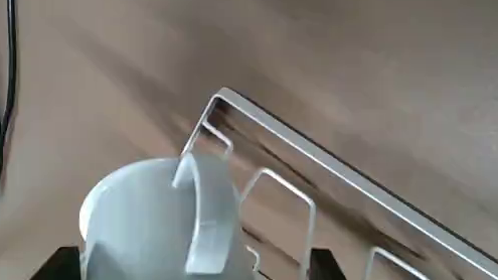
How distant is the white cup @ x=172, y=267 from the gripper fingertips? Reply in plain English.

Straight-line range from the fingertips to the white cup @ x=172, y=267: 3.4 centimeters.

